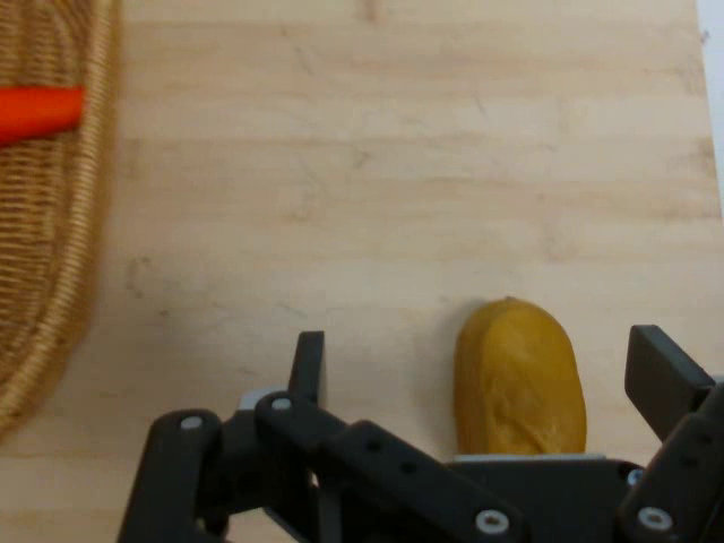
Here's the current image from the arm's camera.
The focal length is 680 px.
[INFO] pixel of the board: (396,169)
[INFO] potato (x, y): (520,380)
